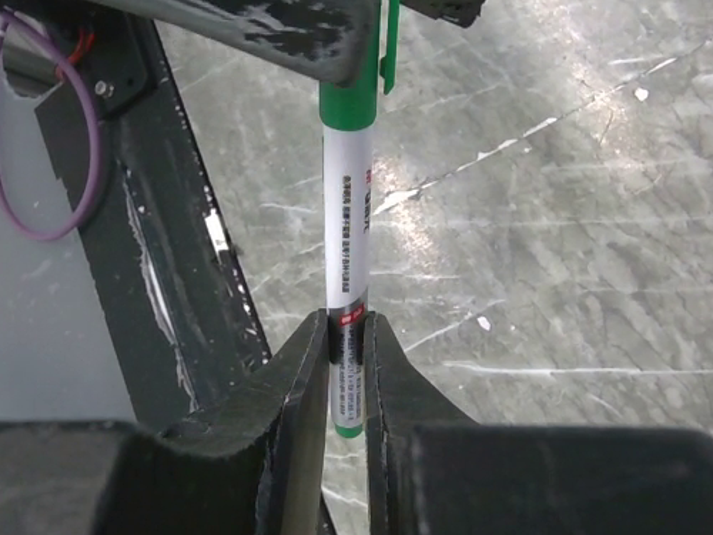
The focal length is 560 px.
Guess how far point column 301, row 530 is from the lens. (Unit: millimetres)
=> 94 millimetres.
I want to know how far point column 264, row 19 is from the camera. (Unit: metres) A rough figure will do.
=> 0.08 metres.
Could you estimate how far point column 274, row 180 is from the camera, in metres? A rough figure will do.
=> 0.36 metres.
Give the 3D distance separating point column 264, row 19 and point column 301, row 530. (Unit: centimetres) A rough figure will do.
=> 8 centimetres.
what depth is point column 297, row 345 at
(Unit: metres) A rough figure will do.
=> 0.12 metres.
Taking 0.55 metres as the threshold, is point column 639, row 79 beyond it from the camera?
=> No.
